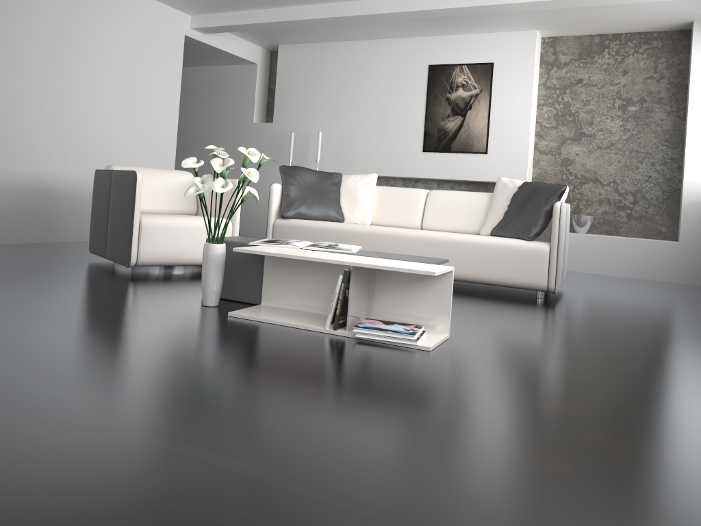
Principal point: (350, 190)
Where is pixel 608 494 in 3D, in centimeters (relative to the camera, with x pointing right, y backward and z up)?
(54, -127, -64)

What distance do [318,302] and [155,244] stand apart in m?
1.45

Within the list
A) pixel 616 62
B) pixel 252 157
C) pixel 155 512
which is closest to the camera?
pixel 155 512

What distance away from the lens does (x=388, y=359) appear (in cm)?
223

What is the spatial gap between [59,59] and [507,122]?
4440mm

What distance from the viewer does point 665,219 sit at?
6031 mm

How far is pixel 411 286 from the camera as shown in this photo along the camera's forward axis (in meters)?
2.73

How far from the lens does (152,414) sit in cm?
153

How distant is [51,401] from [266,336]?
97 centimetres

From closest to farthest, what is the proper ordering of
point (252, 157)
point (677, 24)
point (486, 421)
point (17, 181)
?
1. point (486, 421)
2. point (252, 157)
3. point (17, 181)
4. point (677, 24)

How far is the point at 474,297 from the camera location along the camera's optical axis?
3.89m

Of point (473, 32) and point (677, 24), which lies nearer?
point (677, 24)

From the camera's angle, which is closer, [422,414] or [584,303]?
[422,414]

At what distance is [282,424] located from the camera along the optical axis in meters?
1.53

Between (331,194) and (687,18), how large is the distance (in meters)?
3.78

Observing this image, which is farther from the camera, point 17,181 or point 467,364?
point 17,181

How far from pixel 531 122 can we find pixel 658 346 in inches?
155

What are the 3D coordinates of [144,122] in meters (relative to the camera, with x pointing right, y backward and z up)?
(-2.14, -6.26, 0.71)

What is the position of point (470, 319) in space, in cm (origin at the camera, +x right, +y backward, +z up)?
(62, -313, -67)

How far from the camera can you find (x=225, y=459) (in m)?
1.30

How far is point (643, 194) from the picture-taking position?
241 inches

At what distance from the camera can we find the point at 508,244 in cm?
408

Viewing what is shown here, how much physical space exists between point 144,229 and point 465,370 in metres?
2.41
